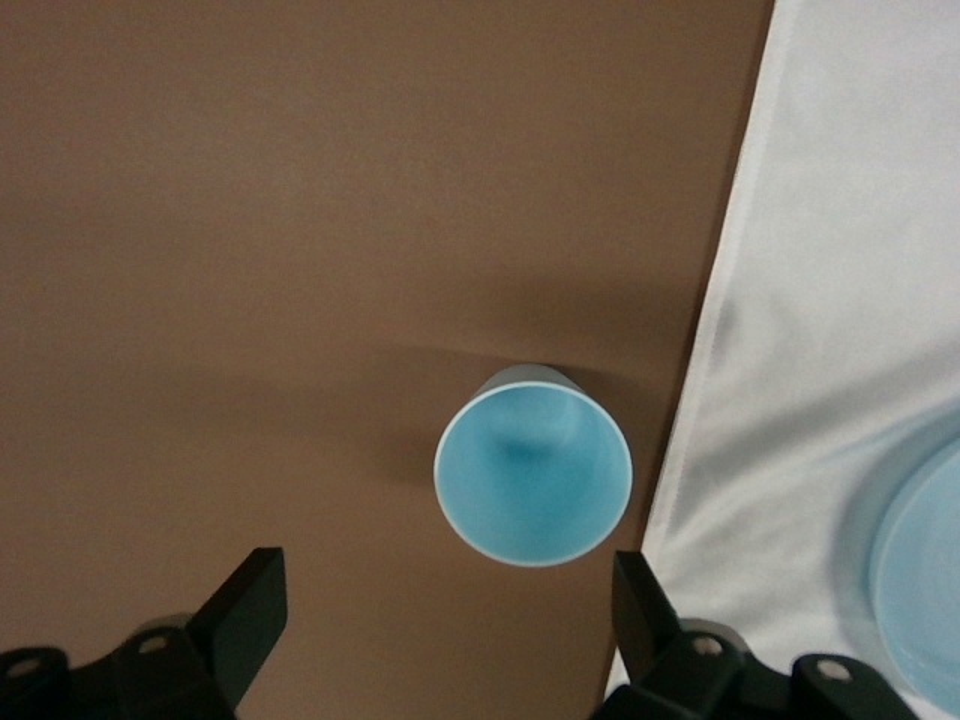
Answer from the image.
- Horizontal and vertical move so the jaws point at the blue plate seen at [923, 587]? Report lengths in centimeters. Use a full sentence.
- Before approaching the blue plate seen at [923, 587], the arm must first move 24.9 centimetres right and 7.1 centimetres down.
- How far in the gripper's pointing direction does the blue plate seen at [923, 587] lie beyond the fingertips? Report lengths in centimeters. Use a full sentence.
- The forward offset of the blue plate seen at [923, 587] from the gripper's fingertips along the tool axis is 14.5 centimetres.
